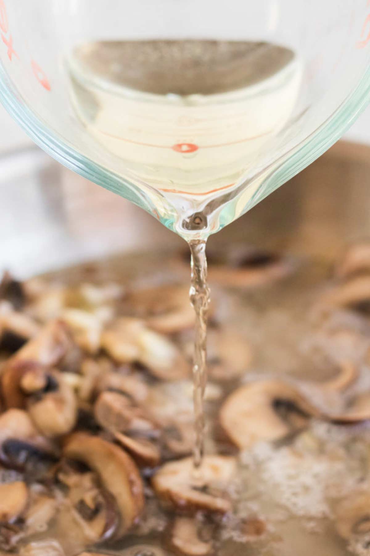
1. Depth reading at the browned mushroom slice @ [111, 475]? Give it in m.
~0.345 meters
